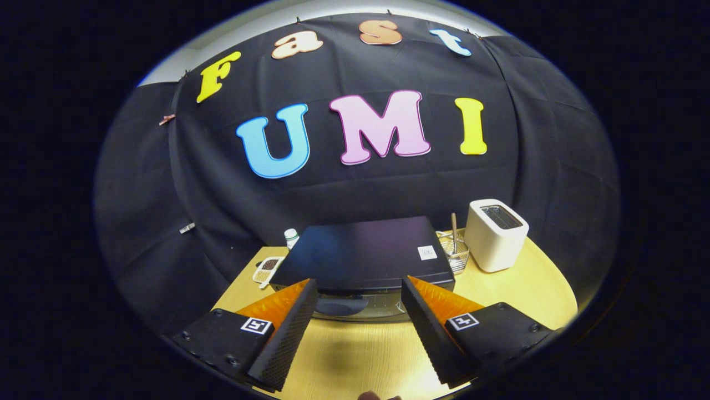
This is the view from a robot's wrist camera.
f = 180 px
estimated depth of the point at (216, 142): 64.3 centimeters.
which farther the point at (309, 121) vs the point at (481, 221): The point at (309, 121).
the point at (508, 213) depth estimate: 39.1 centimeters.
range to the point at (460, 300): 9.3 centimeters.
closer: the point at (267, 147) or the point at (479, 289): The point at (479, 289).
